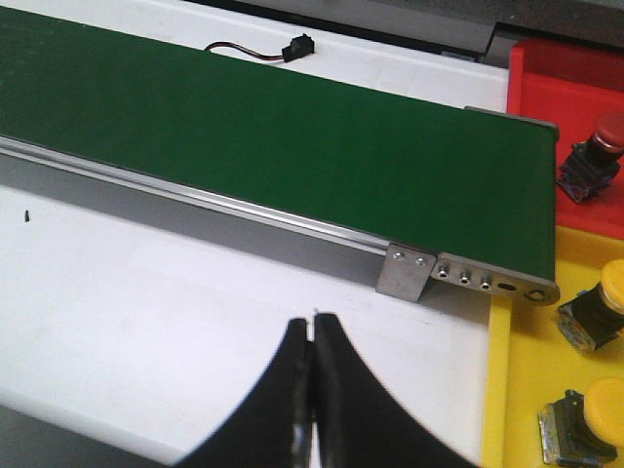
Tell me which of the surface at (18, 81) and the surface at (18, 379) sits nearer to the lens.
A) the surface at (18, 81)
B) the surface at (18, 379)
B
Tell me which of the surface at (560, 302) and the surface at (405, 449) sits nearer to the lens.
A) the surface at (560, 302)
B) the surface at (405, 449)
B
How far from the camera would you say the surface at (19, 73) is?
A) 3.5 inches
B) 5.9 inches
C) 16.3 inches
D) 9.8 inches
C
Between the surface at (18, 379) and the surface at (19, 73), how far is it?
A) 21.4 inches
B) 4.6 inches
C) 9.9 inches
D) 2.1 inches
C
Not the pixel distance, the real one: how far is the surface at (62, 98) from the surface at (405, 449)?
A) 16.4 inches
B) 52.9 inches
C) 29.5 inches
A
What is the depth value of the surface at (119, 95)?
A) 75.3 inches
B) 34.5 inches
C) 164.5 inches
D) 15.8 inches
D
Checking: how far is the surface at (62, 98) from my camera right now?
A) 15.6 inches
B) 7.2 inches
C) 3.3 inches
A
